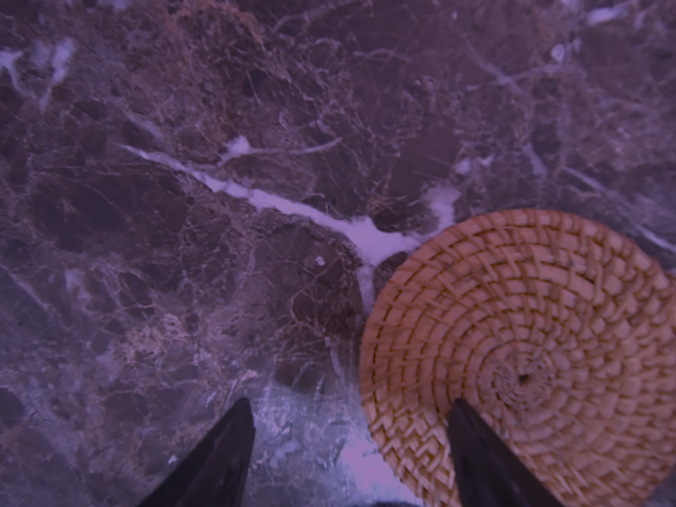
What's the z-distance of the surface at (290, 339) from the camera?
108mm

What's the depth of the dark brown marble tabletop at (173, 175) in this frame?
110mm

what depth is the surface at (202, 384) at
116mm

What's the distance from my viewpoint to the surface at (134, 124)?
110mm

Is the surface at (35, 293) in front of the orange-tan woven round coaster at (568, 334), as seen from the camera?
no

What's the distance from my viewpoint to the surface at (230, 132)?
104mm

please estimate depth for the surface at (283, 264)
106mm

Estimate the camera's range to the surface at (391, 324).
96mm

